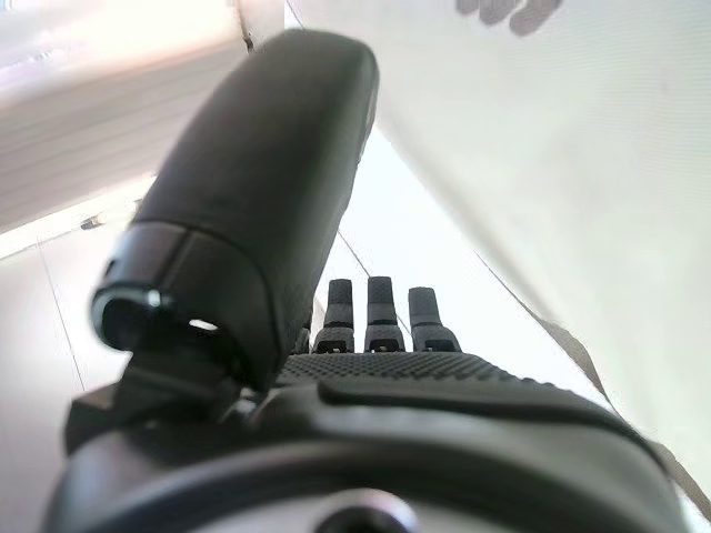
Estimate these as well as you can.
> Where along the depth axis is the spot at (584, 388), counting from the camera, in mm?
It's about 391 mm away.
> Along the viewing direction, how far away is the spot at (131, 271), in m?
Maybe 0.047 m.
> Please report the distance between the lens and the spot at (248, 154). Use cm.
I'd estimate 5.9 cm.
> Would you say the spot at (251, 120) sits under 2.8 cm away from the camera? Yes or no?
no
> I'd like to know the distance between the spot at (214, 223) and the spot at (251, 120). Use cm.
About 2.4 cm, straight-line.
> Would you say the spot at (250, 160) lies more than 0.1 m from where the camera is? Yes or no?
no
